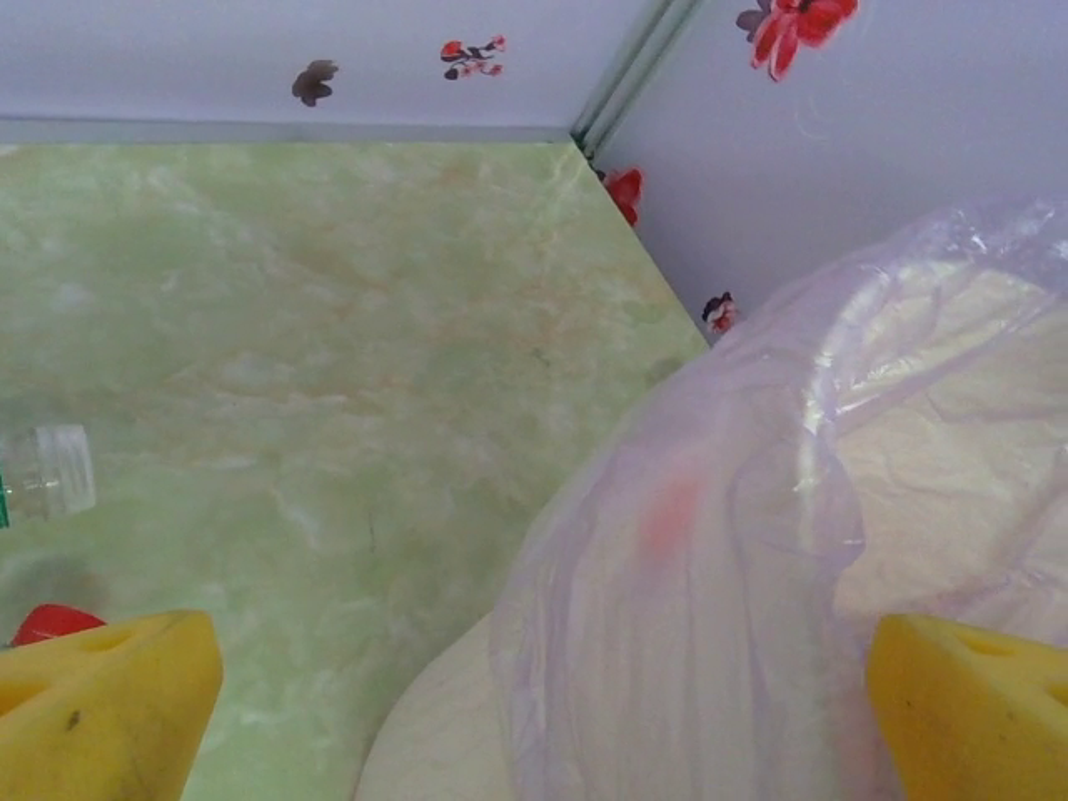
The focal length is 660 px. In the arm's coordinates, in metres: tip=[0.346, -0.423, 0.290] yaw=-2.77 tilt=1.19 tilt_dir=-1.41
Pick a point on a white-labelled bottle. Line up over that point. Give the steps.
White-labelled bottle: pixel (45, 463)
Going straight down, the gripper lands at: (263, 780)
Offset right in the picture ≈ -0.122 m
Offset up in the picture ≈ 0.103 m
Picture right, in the arm's axes = (cos(yaw), sin(yaw)) = (cos(-2.77), sin(-2.77)) = (-0.932, -0.363)
Picture up, in the arm's axes = (-sin(yaw), cos(yaw)) = (0.363, -0.932)
Move = offset right · picture right + offset up · picture up = -0.122 · (-0.932, -0.363) + 0.103 · (0.363, -0.932) = (0.151, -0.052) m
Target = tip + move = (0.346, -0.423) + (0.151, -0.052) = (0.497, -0.475) m
Length of the move = √(0.151² + (-0.052)²) = 0.160 m
Lined up before moving (within 0.02 m)? 0.160 ≥ 0.02, so no
